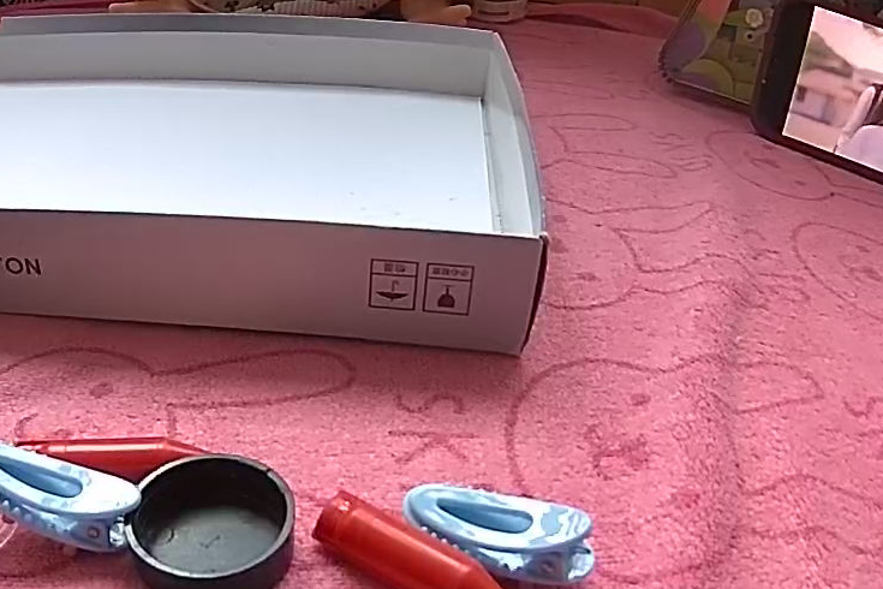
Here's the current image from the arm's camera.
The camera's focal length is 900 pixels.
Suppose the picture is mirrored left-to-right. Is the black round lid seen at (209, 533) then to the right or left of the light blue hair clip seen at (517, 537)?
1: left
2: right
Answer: 2
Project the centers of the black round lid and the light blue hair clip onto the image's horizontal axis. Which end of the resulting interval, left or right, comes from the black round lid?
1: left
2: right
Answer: 1
